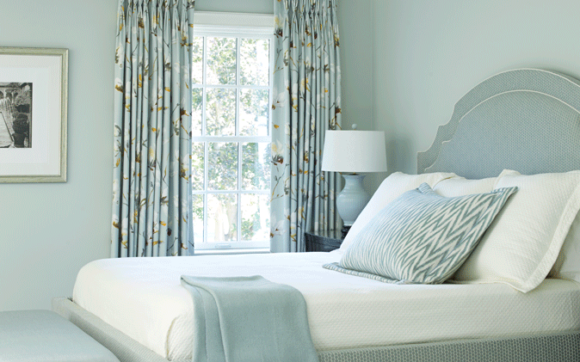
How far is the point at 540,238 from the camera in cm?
349

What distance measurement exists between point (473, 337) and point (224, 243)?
2578 millimetres

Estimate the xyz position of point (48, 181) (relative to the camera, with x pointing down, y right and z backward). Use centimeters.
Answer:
(1, -148, -520)

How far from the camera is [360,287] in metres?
3.31

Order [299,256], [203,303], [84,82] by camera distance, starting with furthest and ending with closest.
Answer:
[84,82], [299,256], [203,303]

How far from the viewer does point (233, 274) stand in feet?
12.2

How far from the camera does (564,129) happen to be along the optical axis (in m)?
4.03

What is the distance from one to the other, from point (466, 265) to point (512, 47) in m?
1.45

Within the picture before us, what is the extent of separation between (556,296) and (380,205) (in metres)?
1.26

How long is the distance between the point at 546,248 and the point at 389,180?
4.51ft

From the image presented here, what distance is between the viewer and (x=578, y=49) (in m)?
4.06

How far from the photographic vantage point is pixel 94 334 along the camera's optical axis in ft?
11.4

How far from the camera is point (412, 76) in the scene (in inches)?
211

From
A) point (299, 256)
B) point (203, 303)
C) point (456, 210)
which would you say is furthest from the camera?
point (299, 256)

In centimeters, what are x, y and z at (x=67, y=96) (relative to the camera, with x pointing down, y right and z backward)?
(-52, -136, -521)

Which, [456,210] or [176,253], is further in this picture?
[176,253]

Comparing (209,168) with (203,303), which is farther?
(209,168)

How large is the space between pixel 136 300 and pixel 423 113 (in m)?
2.60

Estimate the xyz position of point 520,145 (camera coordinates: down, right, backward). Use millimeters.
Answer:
(-178, 1162, -4301)

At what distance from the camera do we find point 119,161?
5.20 metres

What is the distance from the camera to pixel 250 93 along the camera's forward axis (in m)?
5.66

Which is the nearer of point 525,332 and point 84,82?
point 525,332

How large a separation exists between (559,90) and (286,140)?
6.49 ft
